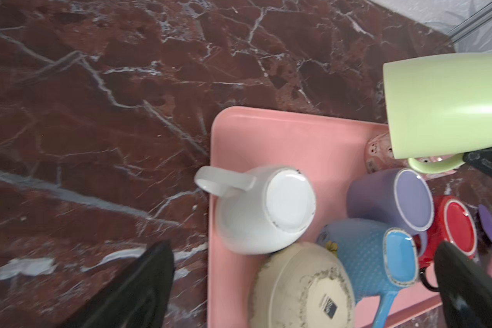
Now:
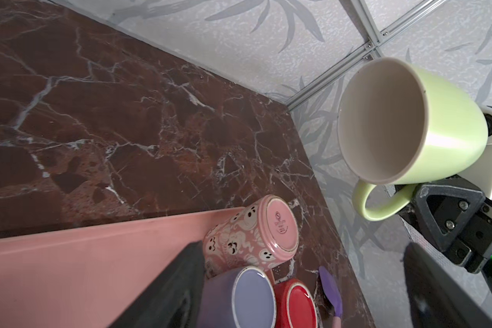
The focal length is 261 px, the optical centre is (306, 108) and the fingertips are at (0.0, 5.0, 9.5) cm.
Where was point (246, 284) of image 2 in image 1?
[406, 181]
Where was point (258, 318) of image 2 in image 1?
[417, 210]
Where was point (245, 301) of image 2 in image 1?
[405, 193]
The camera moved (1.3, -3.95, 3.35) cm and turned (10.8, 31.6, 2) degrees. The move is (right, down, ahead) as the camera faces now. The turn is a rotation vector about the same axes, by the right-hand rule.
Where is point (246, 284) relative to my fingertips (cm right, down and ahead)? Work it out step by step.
Match in image 1: (406, 181)
Lens distortion: small, but non-square pixels can throw off triangulation
Depth by eye ≈ 30.4 cm
Right of the camera ≈ -7.0 cm
Down from the camera ≈ 19.3 cm
From the fingertips = (right, down, depth) - fingertips = (-7.0, 19.3, 30.4) - (0.0, 5.0, 9.5) = (-7.0, 14.3, 20.9) cm
Between the fingers? no
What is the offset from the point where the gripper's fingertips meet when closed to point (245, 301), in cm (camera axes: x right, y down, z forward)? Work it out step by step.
Match in image 1: (405, 193)
Lens distortion: small, but non-square pixels can throw off triangulation
Depth by eye ≈ 29.2 cm
Right of the camera ≈ -6.8 cm
Down from the camera ≈ 20.3 cm
From the fingertips = (right, down, depth) - fingertips = (-6.8, 20.3, 29.2) - (0.0, 5.0, 9.5) = (-6.8, 15.3, 19.7) cm
Between the fingers? no
